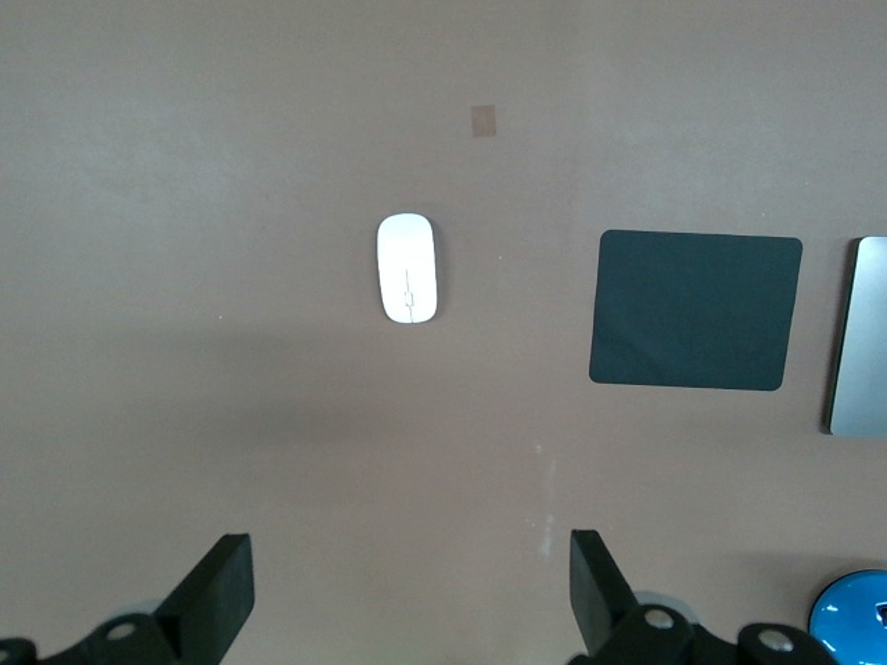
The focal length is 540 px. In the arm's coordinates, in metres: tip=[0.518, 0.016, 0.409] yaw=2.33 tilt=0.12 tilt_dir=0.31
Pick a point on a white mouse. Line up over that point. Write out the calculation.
White mouse: at (408, 277)
Where the gripper would land: (457, 321)
Gap right in the picture ≈ -0.050 m
Gap up in the picture ≈ 0.049 m
Picture right, in the arm's axes = (cos(yaw), sin(yaw)) = (cos(2.33), sin(2.33)) = (-0.688, 0.725)
Picture up, in the arm's axes = (-sin(yaw), cos(yaw)) = (-0.725, -0.688)
Move = gap right × picture right + gap up × picture up = -0.050 × (-0.688, 0.725) + 0.049 × (-0.725, -0.688) = (-0.001, -0.070) m
Target = tip + move = (0.518, 0.016) + (-0.001, -0.070) = (0.517, -0.054) m
Length of the move = √((-0.001)² + (-0.070)²) = 0.070 m
Lined up already (within 0.02 m)? 0.070 ≥ 0.02, so no
